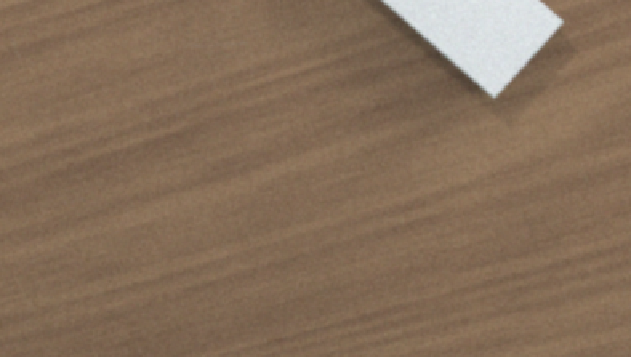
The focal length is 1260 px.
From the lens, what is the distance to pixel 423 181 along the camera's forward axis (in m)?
0.424

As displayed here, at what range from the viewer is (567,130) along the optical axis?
41.9cm

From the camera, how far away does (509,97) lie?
0.419m

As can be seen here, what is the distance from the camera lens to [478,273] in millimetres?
427

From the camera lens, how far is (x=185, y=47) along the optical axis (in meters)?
0.423

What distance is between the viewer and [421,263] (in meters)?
0.428
